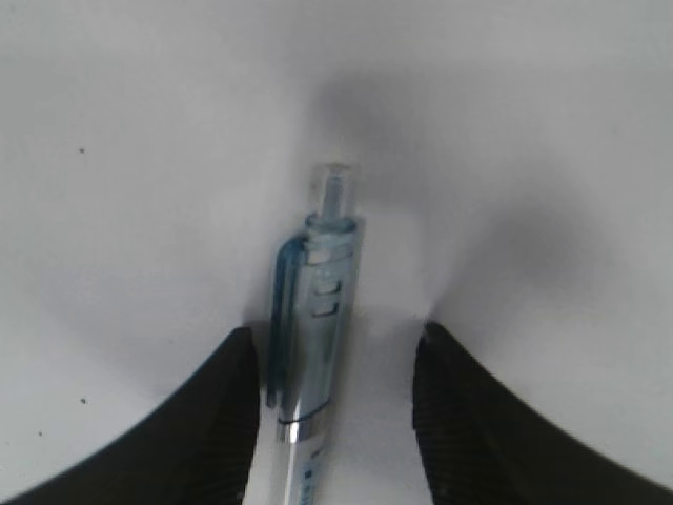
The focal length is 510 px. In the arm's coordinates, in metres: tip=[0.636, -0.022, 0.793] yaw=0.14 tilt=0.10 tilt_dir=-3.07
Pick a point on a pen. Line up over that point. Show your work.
Pen: pixel (315, 306)
Where the gripper would land: (333, 340)
Offset right in the picture ≈ -0.003 m
Offset up in the picture ≈ 0.016 m
Picture right, in the arm's axes = (cos(yaw), sin(yaw)) = (cos(0.14), sin(0.14)) = (0.990, 0.140)
Picture up, in the arm's axes = (-sin(yaw), cos(yaw)) = (-0.140, 0.990)
Move = offset right · picture right + offset up · picture up = -0.003 · (0.990, 0.140) + 0.016 · (-0.140, 0.990) = (-0.005, 0.015) m
Goal = tip + move = (0.636, -0.022) + (-0.005, 0.015) = (0.631, -0.007) m
Distance to move = √((-0.005)² + 0.015²) = 0.016 m
Lined up to begin with (within 0.02 m)? 0.016 < 0.02, so yes
